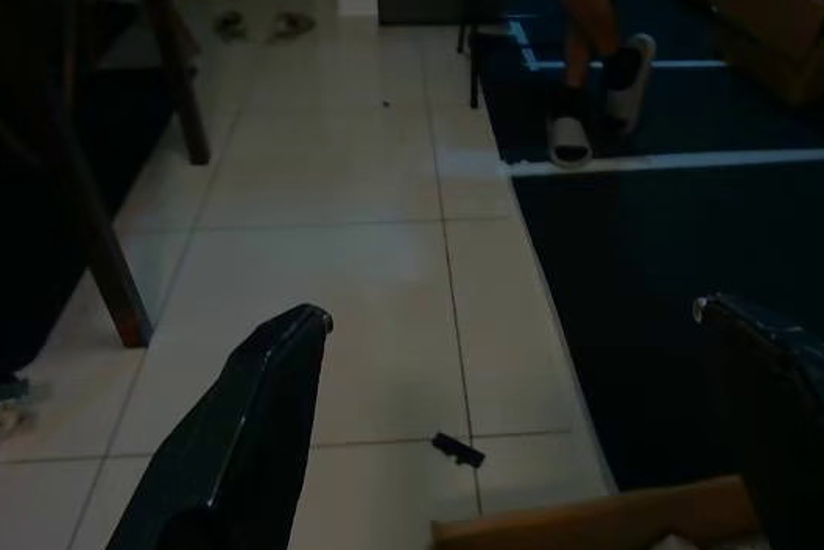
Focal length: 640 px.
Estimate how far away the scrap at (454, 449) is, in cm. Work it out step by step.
True size ≈ 7.9 cm
Opposite edges: (432, 437), (481, 464)
Size in pixels = √((481 − 432)² + (464 − 437)²) = 56 px
Depth = focal length × true size / size in pixels = 640 × 7.9 / 56 = 90.3 cm
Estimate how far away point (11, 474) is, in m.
0.858
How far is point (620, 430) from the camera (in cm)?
93.1
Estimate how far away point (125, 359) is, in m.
1.008
